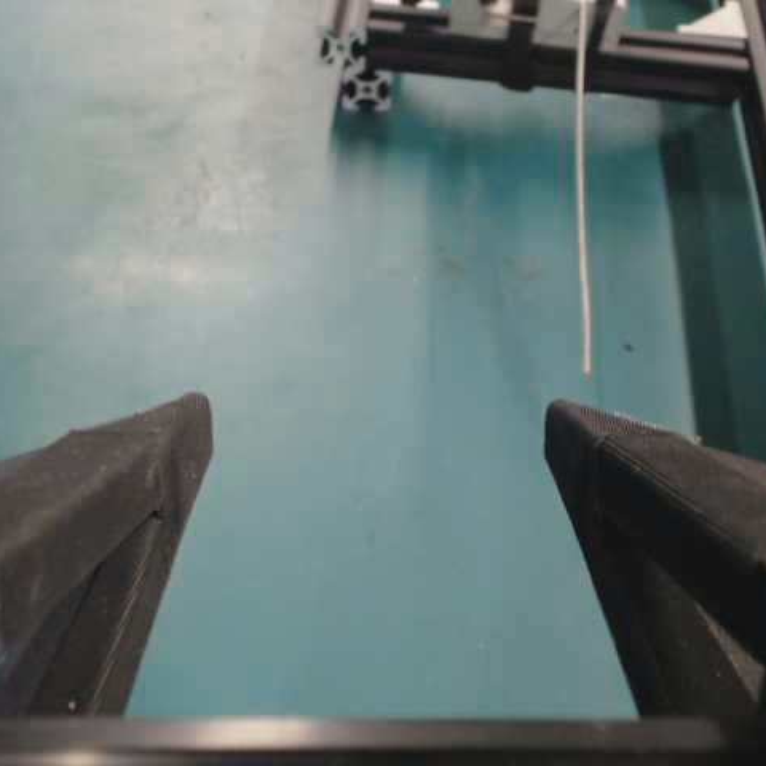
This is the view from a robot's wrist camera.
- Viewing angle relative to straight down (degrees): 37 deg
